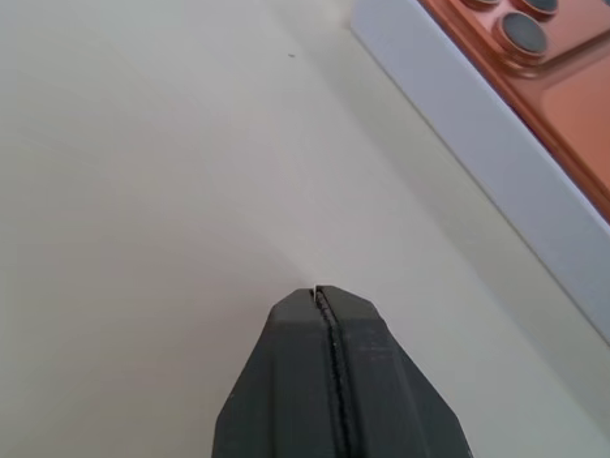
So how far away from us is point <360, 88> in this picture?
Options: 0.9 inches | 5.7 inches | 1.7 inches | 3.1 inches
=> 5.7 inches
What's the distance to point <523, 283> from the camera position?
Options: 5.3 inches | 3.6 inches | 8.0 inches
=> 5.3 inches
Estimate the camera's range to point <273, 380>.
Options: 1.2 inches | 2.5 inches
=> 2.5 inches
